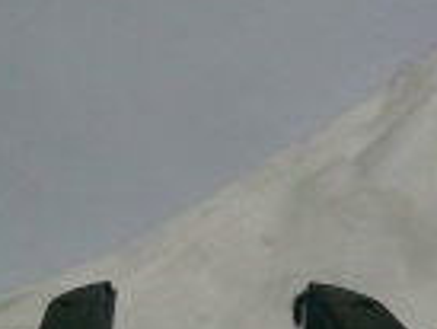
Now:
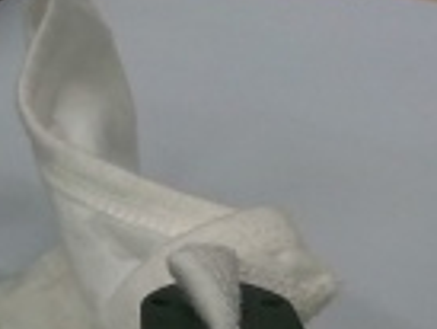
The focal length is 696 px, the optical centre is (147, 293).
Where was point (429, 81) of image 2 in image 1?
out of view
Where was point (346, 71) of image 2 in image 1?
out of view
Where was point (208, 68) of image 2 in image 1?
out of view
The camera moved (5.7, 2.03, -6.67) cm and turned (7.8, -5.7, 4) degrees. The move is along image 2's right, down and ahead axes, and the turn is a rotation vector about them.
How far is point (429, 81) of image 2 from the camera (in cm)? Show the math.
Match in image 1: out of view, so can't triangulate
Depth by eye ≈ 29.2 cm
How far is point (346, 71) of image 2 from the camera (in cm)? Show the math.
Match in image 1: out of view, so can't triangulate
Depth by eye ≈ 30.9 cm
